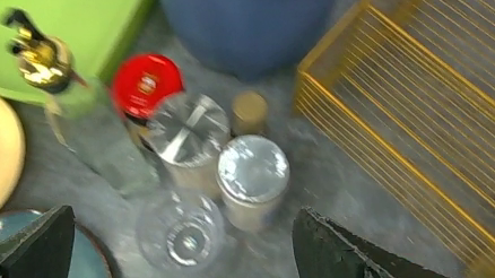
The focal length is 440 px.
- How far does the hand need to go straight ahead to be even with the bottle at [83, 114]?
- Still 16.5 centimeters.
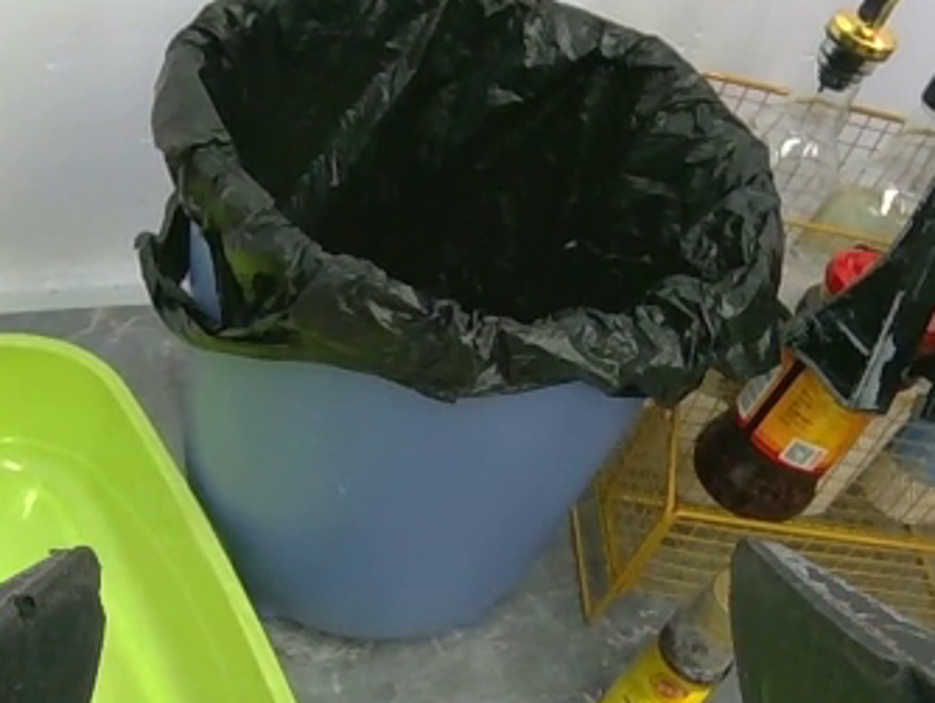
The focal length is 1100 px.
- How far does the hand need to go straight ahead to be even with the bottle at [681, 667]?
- Still 16.4 centimeters.
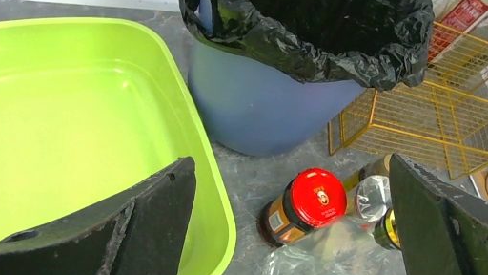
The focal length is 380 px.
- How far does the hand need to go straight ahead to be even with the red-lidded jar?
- Still 11.0 centimeters.
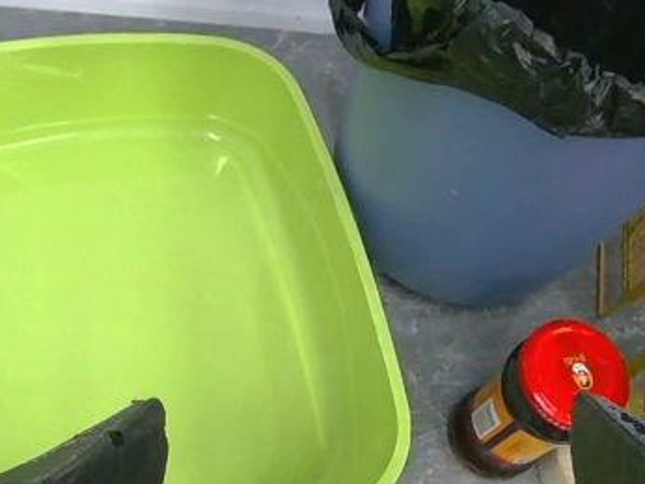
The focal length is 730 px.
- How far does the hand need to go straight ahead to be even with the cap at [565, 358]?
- Still 16.8 centimeters.
